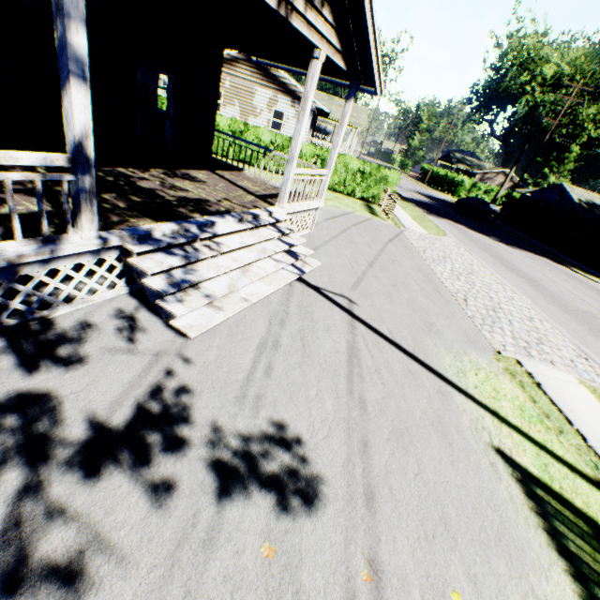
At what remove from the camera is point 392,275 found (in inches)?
362

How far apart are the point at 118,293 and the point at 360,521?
4.59 meters

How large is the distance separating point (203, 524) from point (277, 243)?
5626 mm

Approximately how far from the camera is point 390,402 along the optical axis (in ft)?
14.7

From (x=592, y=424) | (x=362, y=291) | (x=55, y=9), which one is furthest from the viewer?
(x=362, y=291)

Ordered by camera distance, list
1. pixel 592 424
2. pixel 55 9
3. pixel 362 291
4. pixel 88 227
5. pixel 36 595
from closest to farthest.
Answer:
1. pixel 36 595
2. pixel 55 9
3. pixel 88 227
4. pixel 592 424
5. pixel 362 291

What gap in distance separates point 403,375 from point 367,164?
16.2 meters

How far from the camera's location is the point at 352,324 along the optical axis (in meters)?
6.08

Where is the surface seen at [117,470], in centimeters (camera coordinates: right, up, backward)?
(-168, -157, -276)

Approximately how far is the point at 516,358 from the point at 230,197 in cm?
779

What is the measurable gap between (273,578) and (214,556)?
0.51 metres

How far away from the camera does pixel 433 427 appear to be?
4.29 m

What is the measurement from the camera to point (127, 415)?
322cm

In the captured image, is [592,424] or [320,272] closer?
[592,424]

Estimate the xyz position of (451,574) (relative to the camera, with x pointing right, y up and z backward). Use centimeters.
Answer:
(141, -255, -279)

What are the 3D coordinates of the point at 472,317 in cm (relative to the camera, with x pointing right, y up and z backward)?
(465, -47, -811)

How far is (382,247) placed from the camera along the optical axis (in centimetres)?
1159

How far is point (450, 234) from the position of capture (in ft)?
58.4

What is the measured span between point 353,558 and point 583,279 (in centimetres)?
2191

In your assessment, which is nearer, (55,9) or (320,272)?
(55,9)

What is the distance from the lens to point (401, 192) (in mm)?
31031

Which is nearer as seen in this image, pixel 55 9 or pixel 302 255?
pixel 55 9

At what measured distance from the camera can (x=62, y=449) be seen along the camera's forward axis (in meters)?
2.78
